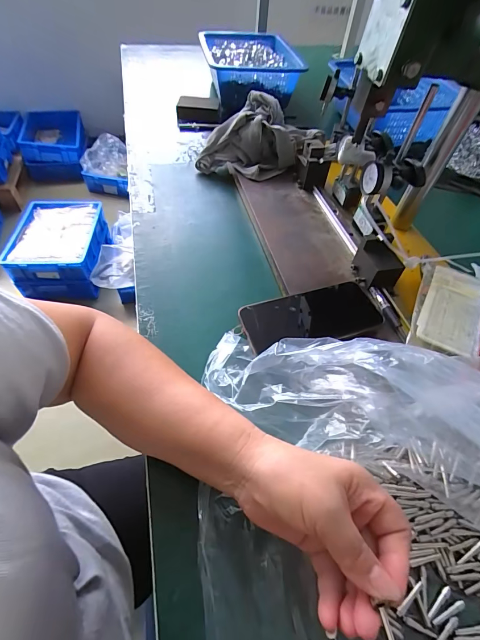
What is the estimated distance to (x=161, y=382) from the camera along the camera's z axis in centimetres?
28.6

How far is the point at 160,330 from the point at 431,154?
0.420m

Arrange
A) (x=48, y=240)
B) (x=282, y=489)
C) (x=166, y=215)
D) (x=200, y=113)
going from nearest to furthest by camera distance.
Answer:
(x=282, y=489) → (x=166, y=215) → (x=200, y=113) → (x=48, y=240)

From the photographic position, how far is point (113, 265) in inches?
52.87

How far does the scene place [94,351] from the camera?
0.303 meters

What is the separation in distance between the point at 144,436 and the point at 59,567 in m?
0.102

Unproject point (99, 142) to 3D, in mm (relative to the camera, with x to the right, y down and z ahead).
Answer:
(-782, -987, 1850)

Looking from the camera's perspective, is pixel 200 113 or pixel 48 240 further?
pixel 48 240

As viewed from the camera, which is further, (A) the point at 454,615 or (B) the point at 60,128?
(B) the point at 60,128

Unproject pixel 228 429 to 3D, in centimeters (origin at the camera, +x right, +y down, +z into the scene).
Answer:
(-0.9, 8.2, 25.0)

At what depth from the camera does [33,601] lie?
0.202 m

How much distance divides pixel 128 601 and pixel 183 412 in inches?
11.51

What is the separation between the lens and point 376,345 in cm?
30.4

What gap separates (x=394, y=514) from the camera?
225mm

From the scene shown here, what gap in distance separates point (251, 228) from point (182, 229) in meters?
0.111

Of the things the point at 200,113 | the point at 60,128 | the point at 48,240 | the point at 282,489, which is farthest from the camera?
the point at 60,128

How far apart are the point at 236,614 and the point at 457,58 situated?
50.0 cm

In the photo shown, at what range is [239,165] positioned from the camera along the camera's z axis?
60.5cm

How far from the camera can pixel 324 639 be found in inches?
9.25

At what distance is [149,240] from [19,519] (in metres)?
0.386

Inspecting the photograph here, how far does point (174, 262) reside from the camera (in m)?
0.484

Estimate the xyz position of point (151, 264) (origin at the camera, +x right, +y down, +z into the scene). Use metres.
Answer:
(-0.126, -0.080, 0.472)

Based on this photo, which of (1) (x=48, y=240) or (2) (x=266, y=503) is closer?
(2) (x=266, y=503)
